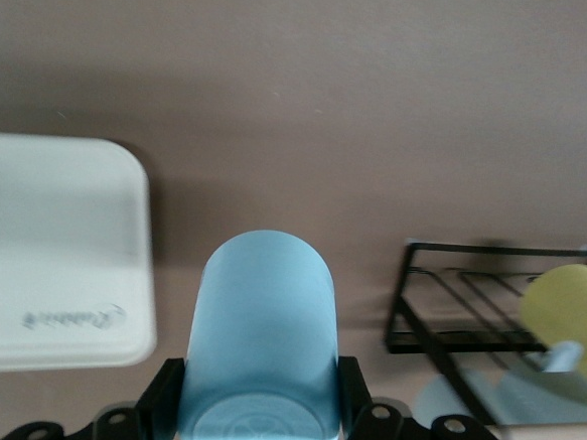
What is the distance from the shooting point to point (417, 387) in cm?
47.8

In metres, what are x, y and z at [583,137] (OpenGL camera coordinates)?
(0.283, 0.081, -0.385)

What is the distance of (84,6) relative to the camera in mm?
275

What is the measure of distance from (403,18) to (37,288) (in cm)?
39.1

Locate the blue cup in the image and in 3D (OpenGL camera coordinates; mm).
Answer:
(260, 332), at (-12, -40, -137)

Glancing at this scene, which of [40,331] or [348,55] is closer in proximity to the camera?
[348,55]

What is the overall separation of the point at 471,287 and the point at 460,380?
0.158 m

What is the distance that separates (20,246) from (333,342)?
30.7 cm

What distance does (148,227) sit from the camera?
344 millimetres

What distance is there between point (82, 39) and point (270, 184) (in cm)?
18.1

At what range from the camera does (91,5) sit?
0.276m

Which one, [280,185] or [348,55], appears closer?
[348,55]

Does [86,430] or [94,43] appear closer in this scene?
[86,430]

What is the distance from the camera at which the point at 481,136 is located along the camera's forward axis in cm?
36.7

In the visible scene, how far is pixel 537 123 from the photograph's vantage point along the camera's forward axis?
37.1 centimetres

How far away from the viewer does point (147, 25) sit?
287 mm

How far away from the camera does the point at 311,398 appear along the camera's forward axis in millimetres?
122

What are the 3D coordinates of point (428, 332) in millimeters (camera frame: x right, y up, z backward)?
(122, -102, -353)
